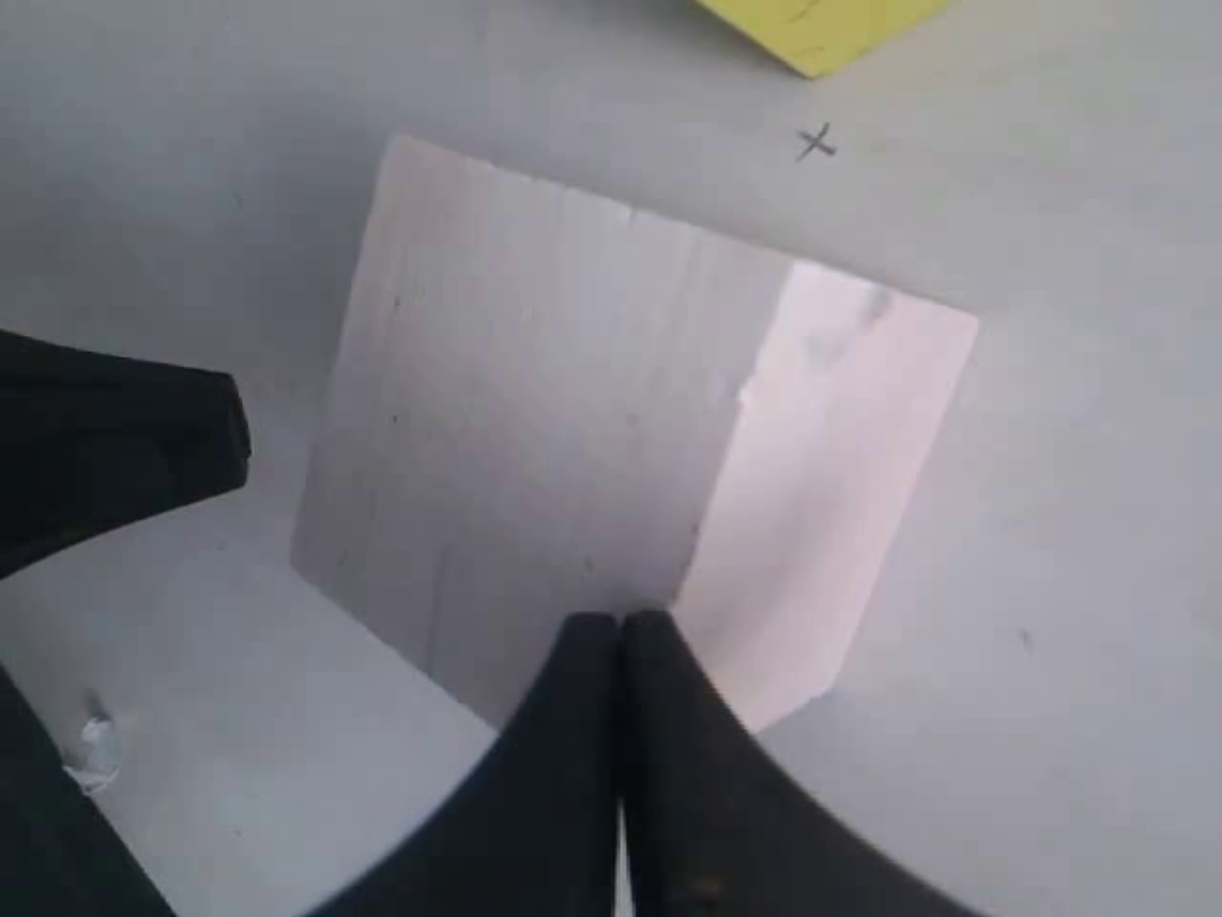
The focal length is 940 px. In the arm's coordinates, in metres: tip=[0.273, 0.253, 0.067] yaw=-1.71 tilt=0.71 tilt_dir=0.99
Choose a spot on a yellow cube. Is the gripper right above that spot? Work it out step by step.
Yellow cube: pixel (816, 37)
Spot straight below the gripper: (756, 624)
Gap right in the picture ≈ -0.011 m, after correcting for the viewing angle (in raw pixels, the point is right of the landing spot)
Gap up in the picture ≈ 0.102 m
Picture right, in the arm's axes = (cos(yaw), sin(yaw)) = (cos(-1.71), sin(-1.71)) = (-0.139, -0.990)
Picture up, in the arm's axes = (-sin(yaw), cos(yaw)) = (0.990, -0.139)
Move = gap right × picture right + gap up × picture up = -0.011 × (-0.139, -0.990) + 0.102 × (0.990, -0.139) = (0.103, -0.003) m
Target = tip + move = (0.273, 0.253) + (0.103, -0.003) = (0.376, 0.250) m
Length of the move = √(0.103² + (-0.003)²) = 0.103 m
Lined up (within 0.02 m)? 0.103 ≥ 0.02, so no
